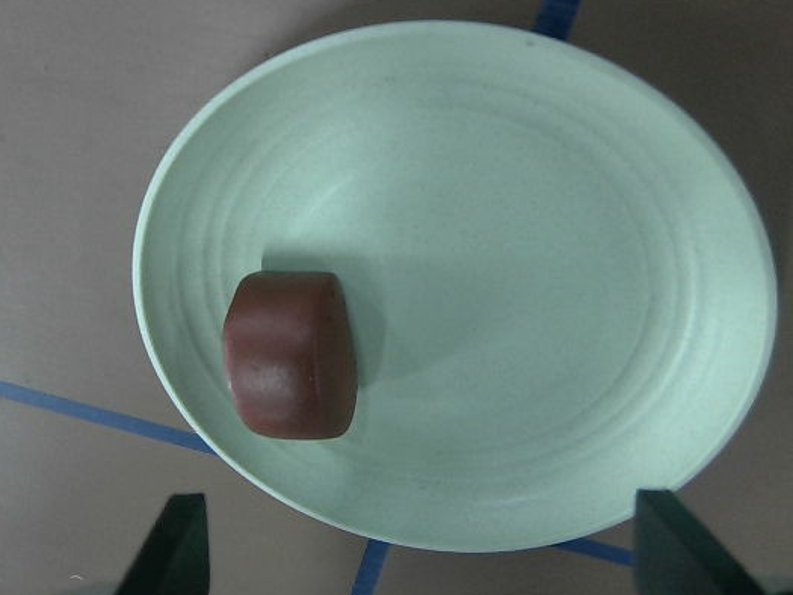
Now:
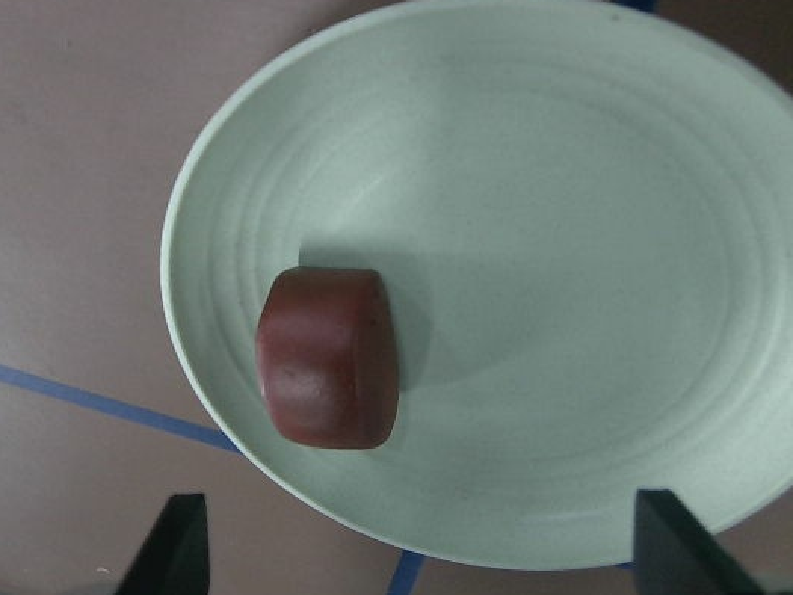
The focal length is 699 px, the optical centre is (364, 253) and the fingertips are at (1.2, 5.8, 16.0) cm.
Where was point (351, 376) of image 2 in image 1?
[310, 369]
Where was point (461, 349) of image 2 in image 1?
[413, 346]
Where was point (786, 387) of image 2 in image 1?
[702, 370]
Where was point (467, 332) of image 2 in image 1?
[418, 330]
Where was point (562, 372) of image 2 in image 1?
[506, 364]
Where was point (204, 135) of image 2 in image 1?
[172, 149]
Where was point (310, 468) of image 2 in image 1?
[276, 462]
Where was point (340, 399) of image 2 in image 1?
[301, 390]
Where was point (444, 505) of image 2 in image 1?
[403, 494]
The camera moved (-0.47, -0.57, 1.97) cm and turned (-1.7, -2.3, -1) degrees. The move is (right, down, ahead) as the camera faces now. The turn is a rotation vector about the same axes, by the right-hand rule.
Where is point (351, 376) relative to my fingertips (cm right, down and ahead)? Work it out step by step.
Match in image 1: (310, 369)
Lens distortion: small
Corrected for the turn = (310, 369) rotated by (1.7, 2.3, 1) degrees = (337, 347)
Shift in y = 347 − 376 = -29 px
Pixels from centre = 347 − 253 = 94 px
Depth = (focal length × move down − pixels from centre × move ahead) ÷ shift = (699 × (-0.57) − 94 × 1.97) ÷ (-29) = (-398.43 − 185.18) ÷ (-29) = -583.61 ÷ (-29) = 20.1 cm
Right of the camera = (x − centre x) × depth ÷ focal length = (351 − 364) × 20.1 ÷ 699 = -0.4 cm
Down from the camera = (y − centre y) × depth ÷ focal length = (376 − 253) × 20.1 ÷ 699 = 3.5 cm
Offset = (right, down, depth) − fingertips = (-0.4, 3.5, 20.1) − (1.2, 5.8, 16.0) = (-1.6, -2.3, 4.1) cm
Is that point where the fingertips would close? no
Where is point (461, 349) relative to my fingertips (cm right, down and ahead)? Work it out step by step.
Match in image 1: (413, 346)
Lens distortion: small
Corrected for the turn = (413, 346) rotated by (1.7, 2.3, 1) degrees = (440, 326)
Shift in y = 326 − 349 = -23 px
Pixels from centre = 326 − 253 = 73 px
Depth = (focal length × move down − pixels from centre × move ahead) ÷ shift = (699 × (-0.57) − 73 × 1.97) ÷ (-23) = (-398.43 − 143.81) ÷ (-23) = -542.24 ÷ (-23) = 23.6 cm
Right of the camera = (x − centre x) × depth ÷ focal length = (461 − 364) × 23.6 ÷ 699 = 3.3 cm
Down from the camera = (y − centre y) × depth ÷ focal length = (349 − 253) × 23.6 ÷ 699 = 3.2 cm
Offset = (right, down, depth) − fingertips = (3.3, 3.2, 23.6) − (1.2, 5.8, 16.0) = (2.1, -2.6, 7.6) cm
Is that point where the fingertips would close? no
